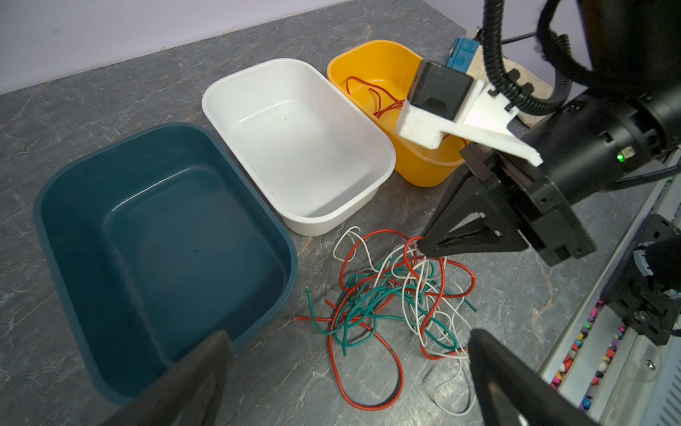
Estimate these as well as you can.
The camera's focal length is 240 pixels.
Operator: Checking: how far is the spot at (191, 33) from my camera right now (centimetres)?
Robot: Close to 47.3cm.
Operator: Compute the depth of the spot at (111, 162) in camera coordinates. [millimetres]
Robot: 260mm or so.
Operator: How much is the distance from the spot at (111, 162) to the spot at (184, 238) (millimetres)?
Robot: Around 106mm, point to point.
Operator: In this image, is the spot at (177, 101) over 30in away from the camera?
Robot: No.
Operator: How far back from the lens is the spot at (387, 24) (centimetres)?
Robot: Maybe 56.3cm.
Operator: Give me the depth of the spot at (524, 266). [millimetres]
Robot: Close to 314mm.
